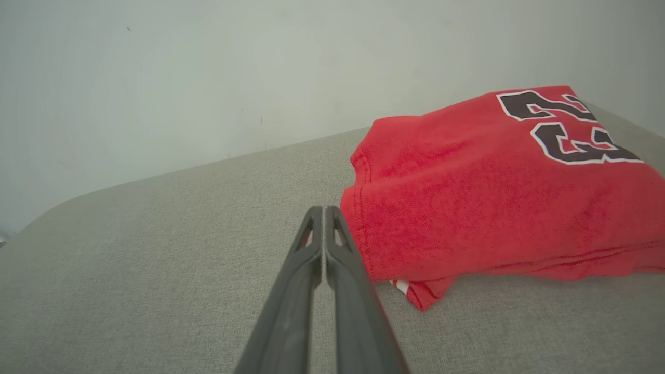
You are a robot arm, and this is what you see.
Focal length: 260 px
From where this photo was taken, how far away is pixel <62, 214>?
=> The camera sees pixel <62, 214> at a depth of 16.9 inches.
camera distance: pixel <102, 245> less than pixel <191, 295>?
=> no
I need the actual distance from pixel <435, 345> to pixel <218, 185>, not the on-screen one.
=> distance from pixel <435, 345> to pixel <218, 185> is roughly 12.3 inches
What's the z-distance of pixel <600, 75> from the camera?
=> The distance between the lens and pixel <600, 75> is 20.8 inches.
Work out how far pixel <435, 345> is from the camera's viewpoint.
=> Looking through the camera, pixel <435, 345> is about 6.1 inches away.
